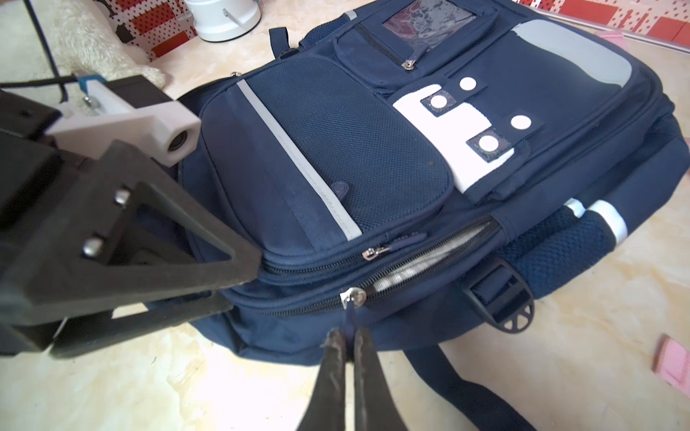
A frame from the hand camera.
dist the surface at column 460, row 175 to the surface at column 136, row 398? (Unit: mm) Approximately 284 millimetres.
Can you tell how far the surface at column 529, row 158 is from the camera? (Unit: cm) Depth: 16.8 centimetres.
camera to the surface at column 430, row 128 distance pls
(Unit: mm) I'd estimate 194 millimetres.
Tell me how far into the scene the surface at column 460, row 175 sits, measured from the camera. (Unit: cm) Depth: 16.9 centimetres.
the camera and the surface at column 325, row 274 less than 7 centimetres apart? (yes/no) No
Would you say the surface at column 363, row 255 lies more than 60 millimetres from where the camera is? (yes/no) Yes
